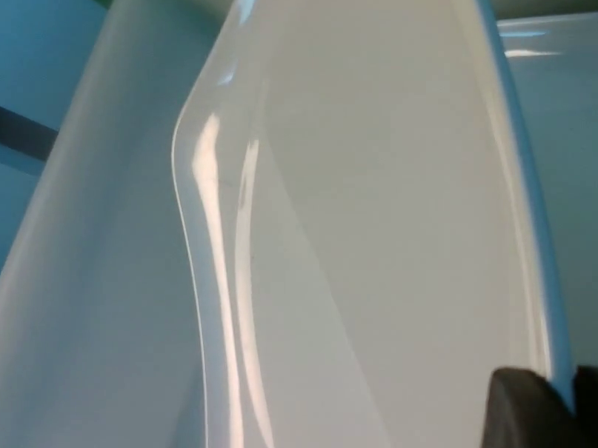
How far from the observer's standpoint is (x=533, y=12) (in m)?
0.32

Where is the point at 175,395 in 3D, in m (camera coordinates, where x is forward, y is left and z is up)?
(0.469, 0.086, -0.120)

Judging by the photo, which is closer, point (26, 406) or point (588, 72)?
point (588, 72)

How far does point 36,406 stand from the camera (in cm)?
41.3

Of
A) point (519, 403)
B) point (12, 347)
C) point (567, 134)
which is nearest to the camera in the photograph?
point (519, 403)

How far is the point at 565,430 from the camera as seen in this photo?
0.09 meters

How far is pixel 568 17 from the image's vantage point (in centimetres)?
30.9

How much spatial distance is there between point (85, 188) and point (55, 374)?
4.59 inches

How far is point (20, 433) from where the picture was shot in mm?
409

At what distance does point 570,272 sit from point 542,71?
0.325 ft

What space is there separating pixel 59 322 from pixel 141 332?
2.17 inches

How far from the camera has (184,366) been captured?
47.2cm

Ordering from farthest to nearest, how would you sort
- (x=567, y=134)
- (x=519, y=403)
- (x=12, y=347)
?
(x=12, y=347)
(x=567, y=134)
(x=519, y=403)

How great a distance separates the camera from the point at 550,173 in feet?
0.94

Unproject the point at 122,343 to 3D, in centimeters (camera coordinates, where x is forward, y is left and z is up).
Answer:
(44.3, 11.6, -7.9)

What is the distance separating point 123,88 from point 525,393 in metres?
0.37

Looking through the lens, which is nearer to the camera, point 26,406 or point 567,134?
point 567,134

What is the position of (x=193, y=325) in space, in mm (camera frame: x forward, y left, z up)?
(473, 75, -72)

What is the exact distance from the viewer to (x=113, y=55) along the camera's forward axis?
412 mm

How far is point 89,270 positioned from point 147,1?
0.17 metres

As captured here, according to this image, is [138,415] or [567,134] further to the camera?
[138,415]

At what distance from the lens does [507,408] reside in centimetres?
9.5

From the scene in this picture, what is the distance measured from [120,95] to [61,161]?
0.183ft
